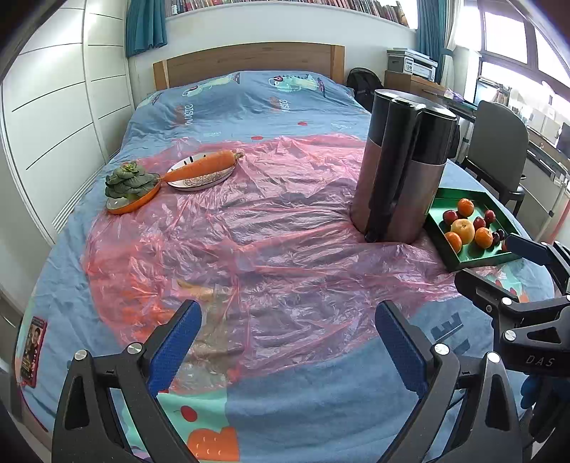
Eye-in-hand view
<question>Taking depth into account, what's the distance between the point at column 396, row 185 and the point at column 460, row 156? Report lengths in m. Roughly is fine. Return JSON.</question>
<answer>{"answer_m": 2.04}</answer>
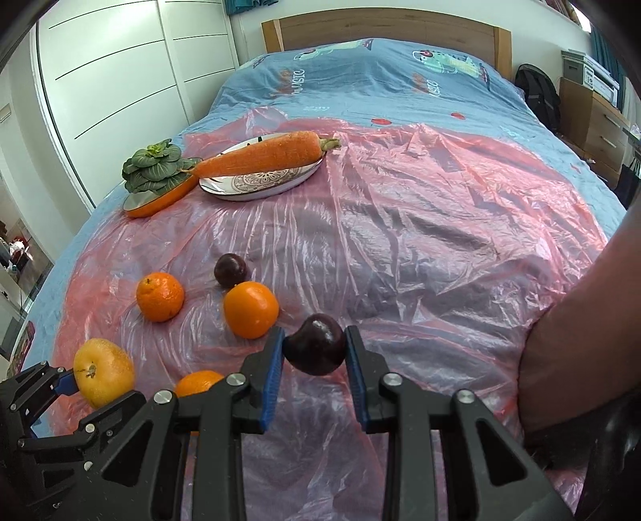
<question>Taking depth into account, what's the distance between the point at column 121, row 203 and the point at column 355, row 396? Report lengths in m. Roughly is fine. Return JSON.</question>
<answer>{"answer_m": 0.52}</answer>
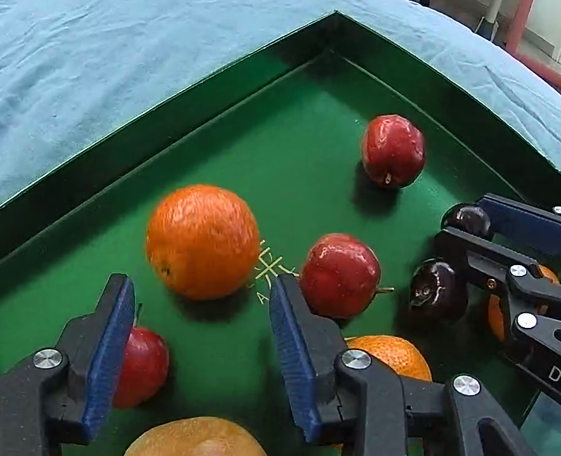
<question>Taking depth into account, what's the distance between the point at column 470, row 208 and the point at column 187, row 262? Report lengths in m. Roughly is fine. Return JSON.</question>
<answer>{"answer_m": 0.13}</answer>
